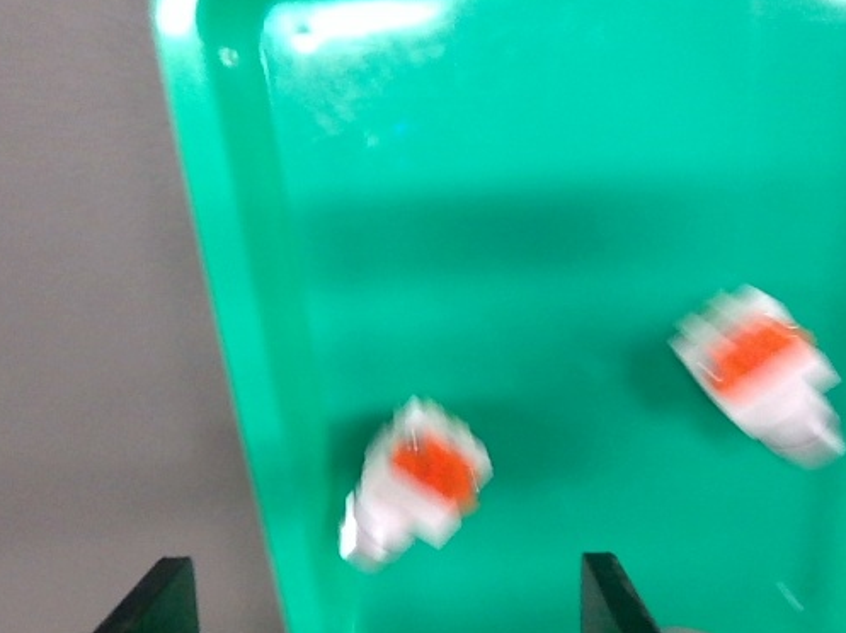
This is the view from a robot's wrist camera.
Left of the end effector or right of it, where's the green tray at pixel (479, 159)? right
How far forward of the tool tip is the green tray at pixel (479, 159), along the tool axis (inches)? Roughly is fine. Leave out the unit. 3
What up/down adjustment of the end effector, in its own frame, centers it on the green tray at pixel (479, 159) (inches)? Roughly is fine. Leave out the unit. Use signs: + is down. -5
